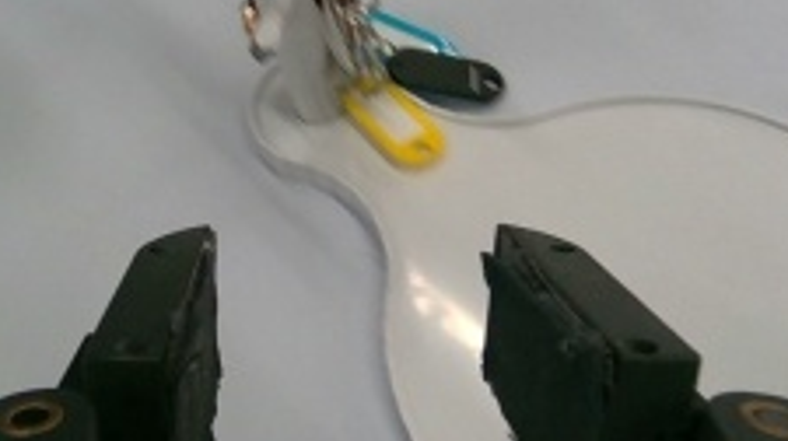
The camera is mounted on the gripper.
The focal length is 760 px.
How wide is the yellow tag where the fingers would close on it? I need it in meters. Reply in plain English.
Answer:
0.023 meters wide.
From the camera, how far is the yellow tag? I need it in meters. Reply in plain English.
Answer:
Maybe 0.291 meters.
